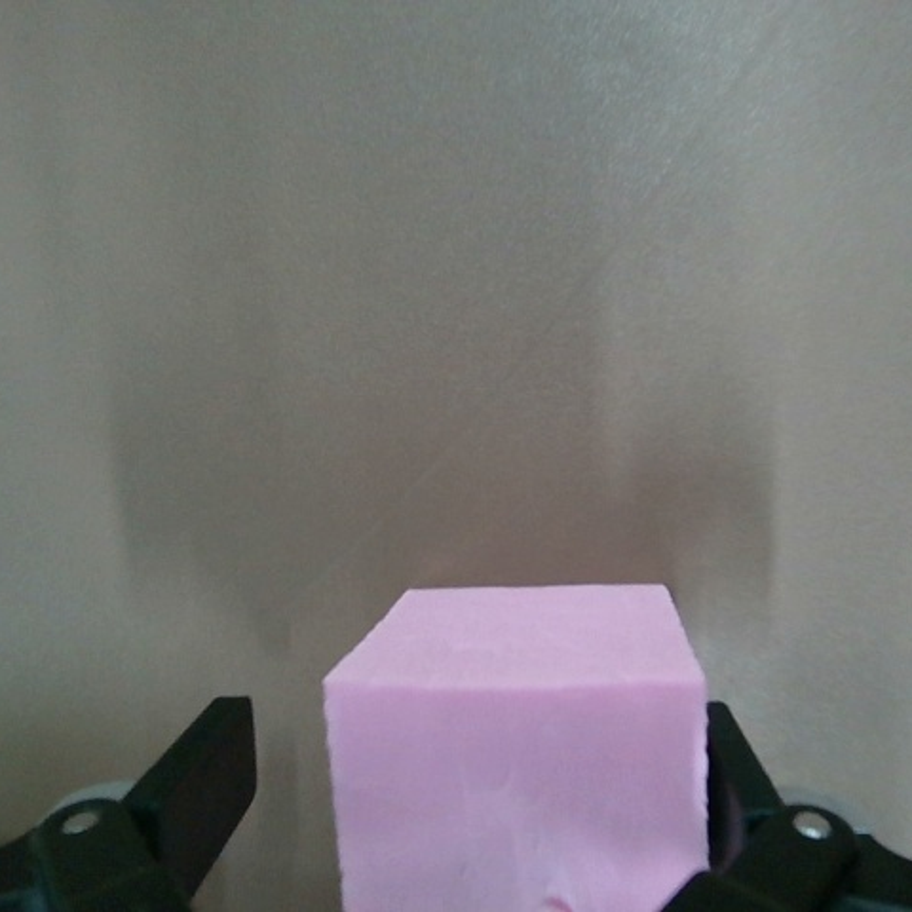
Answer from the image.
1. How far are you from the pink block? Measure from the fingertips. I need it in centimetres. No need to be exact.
My estimate: 5 cm.
